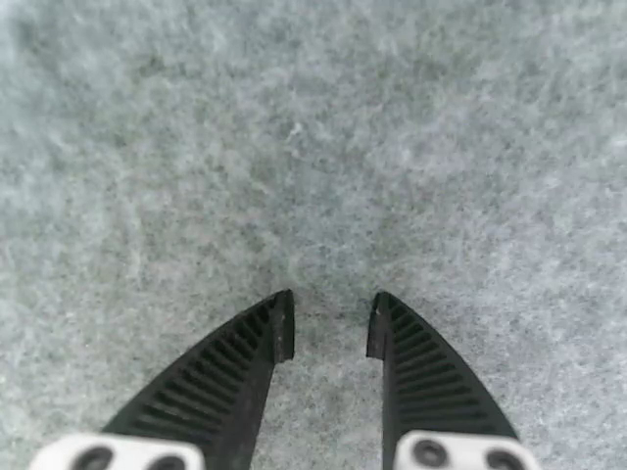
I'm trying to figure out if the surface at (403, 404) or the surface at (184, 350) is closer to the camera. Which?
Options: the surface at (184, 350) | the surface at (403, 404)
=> the surface at (403, 404)
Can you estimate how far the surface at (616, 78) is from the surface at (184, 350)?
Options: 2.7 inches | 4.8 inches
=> 4.8 inches
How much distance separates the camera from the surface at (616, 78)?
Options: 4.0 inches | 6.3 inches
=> 4.0 inches
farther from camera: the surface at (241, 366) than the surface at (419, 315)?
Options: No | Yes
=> No
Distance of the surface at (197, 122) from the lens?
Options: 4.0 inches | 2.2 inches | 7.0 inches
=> 4.0 inches
